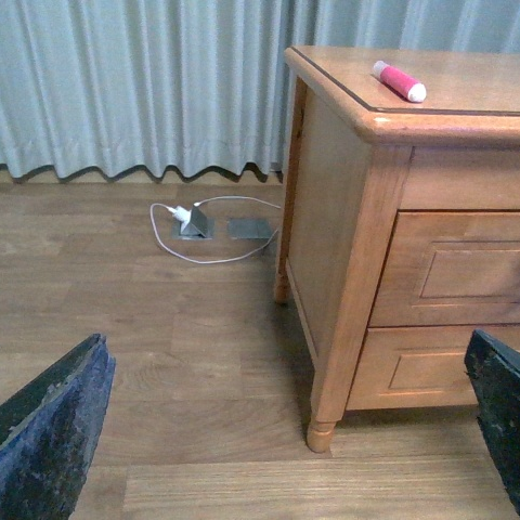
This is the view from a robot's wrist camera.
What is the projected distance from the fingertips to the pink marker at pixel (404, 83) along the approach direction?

34.0 cm

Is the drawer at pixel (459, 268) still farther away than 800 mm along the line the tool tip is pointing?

no

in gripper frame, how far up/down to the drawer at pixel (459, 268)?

16.6 cm down

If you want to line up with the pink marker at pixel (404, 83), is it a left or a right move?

right

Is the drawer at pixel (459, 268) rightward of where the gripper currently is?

yes

